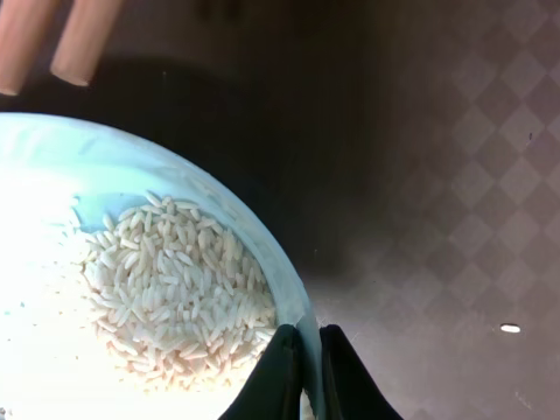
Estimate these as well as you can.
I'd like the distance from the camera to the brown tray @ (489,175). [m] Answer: Estimated at 0.12 m.
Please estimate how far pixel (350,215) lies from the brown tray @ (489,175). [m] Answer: Straight line: 0.05 m.
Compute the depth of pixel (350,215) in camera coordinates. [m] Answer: It's roughly 0.12 m from the lens.
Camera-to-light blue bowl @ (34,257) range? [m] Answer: I'd estimate 0.11 m.
